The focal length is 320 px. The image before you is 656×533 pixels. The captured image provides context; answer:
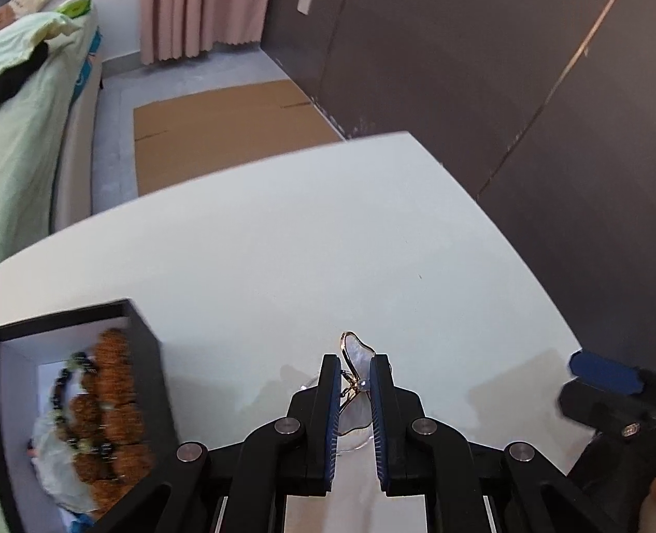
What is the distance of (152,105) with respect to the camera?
0.980 meters

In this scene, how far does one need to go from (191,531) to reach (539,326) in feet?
0.908

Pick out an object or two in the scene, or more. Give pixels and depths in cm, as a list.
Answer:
- brooch [358, 388]: 12.4 cm

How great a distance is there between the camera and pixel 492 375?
0.646 ft

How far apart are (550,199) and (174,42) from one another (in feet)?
4.993

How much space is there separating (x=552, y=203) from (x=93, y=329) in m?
0.676

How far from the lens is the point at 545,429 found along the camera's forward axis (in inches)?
6.96

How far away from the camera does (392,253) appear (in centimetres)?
23.8

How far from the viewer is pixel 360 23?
752 mm

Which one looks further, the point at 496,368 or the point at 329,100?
the point at 329,100

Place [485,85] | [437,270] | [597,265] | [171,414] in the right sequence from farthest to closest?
[485,85]
[597,265]
[437,270]
[171,414]

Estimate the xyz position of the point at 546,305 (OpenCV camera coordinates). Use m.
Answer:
(0.197, 0.033, 0.238)

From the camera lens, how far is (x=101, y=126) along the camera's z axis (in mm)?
887

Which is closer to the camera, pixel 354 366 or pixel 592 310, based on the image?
pixel 354 366

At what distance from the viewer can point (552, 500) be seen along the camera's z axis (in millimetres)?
42

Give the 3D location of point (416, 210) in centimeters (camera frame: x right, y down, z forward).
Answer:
(7.7, -5.0, 26.8)

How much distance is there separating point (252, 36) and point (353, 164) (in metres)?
1.488

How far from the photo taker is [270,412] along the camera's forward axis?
16.3cm
